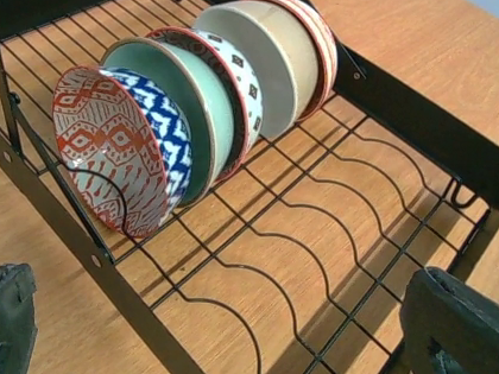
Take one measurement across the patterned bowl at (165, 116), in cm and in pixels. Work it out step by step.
Physical size ≈ 8.2 cm
Edges: (132, 70), (185, 193)
Size in the image = √((185 - 132)² + (193 - 70)²) = 134 px
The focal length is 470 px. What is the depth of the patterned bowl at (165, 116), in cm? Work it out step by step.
Distance = focal length · physical size / size in the image = 470 · 8.2 / 134 = 28.8 cm
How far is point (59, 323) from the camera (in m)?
0.289
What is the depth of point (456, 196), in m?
0.401
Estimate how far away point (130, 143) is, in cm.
34.4
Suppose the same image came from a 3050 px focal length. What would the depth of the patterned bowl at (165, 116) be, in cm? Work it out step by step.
Distance = focal length · physical size / size in the image = 3050 · 8.2 / 134 = 186.6 cm
